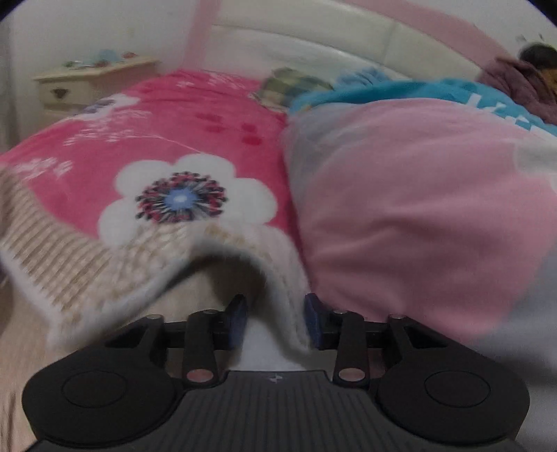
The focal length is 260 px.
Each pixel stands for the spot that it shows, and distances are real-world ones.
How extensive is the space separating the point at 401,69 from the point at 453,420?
95.6cm

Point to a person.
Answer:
[522,80]

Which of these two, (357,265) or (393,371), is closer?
(393,371)

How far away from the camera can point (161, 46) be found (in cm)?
89.3

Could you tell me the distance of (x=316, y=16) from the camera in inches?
25.62

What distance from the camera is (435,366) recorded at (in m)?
0.054

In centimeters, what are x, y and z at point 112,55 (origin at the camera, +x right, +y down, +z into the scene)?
(-88.8, -98.3, 92.6)

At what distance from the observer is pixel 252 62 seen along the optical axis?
31.17 inches

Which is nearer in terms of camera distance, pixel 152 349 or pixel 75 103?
pixel 152 349

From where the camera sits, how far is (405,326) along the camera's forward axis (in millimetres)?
80

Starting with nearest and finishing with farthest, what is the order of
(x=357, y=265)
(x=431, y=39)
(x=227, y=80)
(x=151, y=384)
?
(x=151, y=384) → (x=357, y=265) → (x=431, y=39) → (x=227, y=80)

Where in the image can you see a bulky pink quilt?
(418, 209)

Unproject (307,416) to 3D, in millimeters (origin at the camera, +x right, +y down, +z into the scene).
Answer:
(6, 36, 43)

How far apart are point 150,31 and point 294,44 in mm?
754

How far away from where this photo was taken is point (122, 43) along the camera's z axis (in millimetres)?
887

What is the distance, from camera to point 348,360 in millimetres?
63

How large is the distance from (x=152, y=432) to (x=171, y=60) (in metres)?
1.332

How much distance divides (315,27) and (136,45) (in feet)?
2.966

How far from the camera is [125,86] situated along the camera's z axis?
76.5 cm
